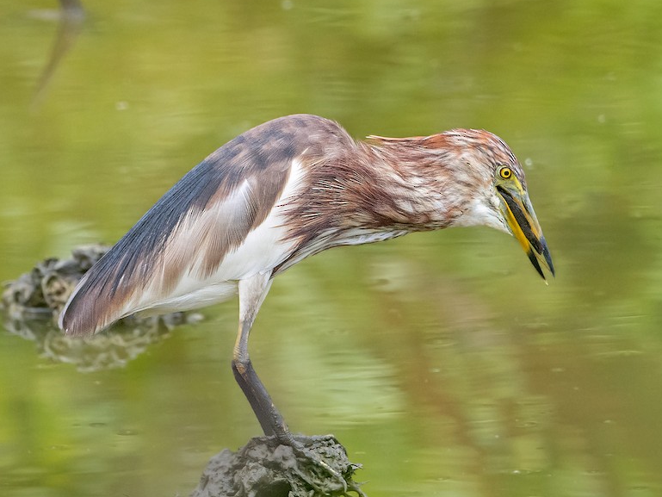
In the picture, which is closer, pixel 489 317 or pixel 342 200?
pixel 342 200

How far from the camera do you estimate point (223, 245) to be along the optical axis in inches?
404

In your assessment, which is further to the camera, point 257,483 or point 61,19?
point 61,19

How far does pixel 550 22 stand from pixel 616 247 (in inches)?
337

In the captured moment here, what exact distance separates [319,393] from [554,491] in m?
2.30

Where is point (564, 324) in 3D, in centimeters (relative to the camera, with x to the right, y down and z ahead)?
(112, 36, 1422)

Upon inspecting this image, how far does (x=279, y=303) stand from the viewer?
50.6ft

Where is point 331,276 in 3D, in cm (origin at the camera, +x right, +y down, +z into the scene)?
(0, 15, 1600)

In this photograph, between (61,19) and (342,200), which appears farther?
(61,19)

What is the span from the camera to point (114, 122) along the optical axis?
2135 cm

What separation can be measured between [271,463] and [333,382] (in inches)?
130

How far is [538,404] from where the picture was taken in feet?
41.2

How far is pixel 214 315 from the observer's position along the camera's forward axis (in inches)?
604

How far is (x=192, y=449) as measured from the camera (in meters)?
12.3

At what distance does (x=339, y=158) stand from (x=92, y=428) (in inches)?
118

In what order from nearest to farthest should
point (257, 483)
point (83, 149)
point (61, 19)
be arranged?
1. point (257, 483)
2. point (83, 149)
3. point (61, 19)

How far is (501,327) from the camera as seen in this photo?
1428 centimetres

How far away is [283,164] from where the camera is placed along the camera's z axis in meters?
10.3

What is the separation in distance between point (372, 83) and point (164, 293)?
38.3 ft

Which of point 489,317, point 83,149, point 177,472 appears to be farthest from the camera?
point 83,149

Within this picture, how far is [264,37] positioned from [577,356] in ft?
38.6

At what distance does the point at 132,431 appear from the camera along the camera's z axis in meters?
12.8

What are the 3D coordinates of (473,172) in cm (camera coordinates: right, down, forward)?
(50, -27, 1048)
